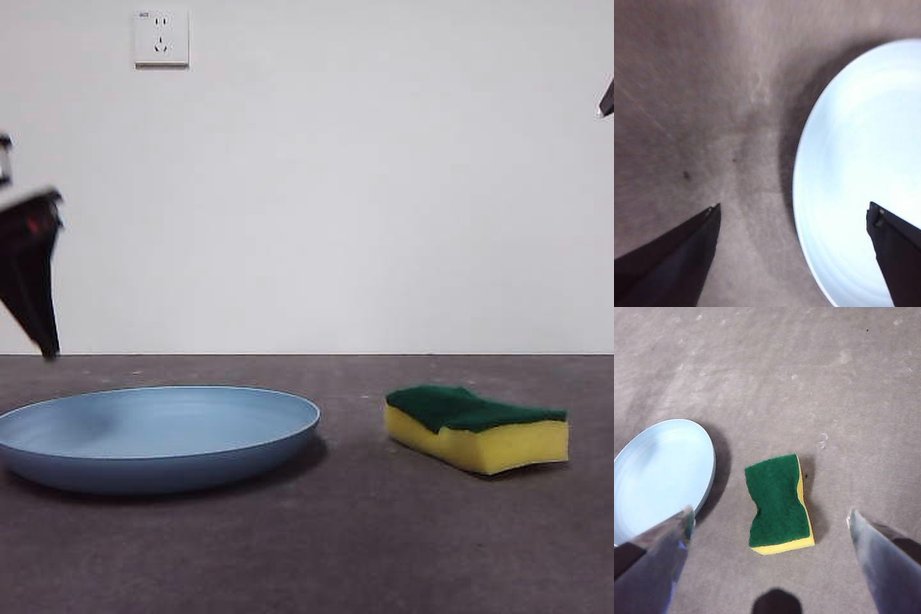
[INFO] the plate located at 892,160 forward offset from fingertips along the tool axis (centimeters): 8.3
[INFO] the plate located at 892,160 side relative to gripper (left/right): right
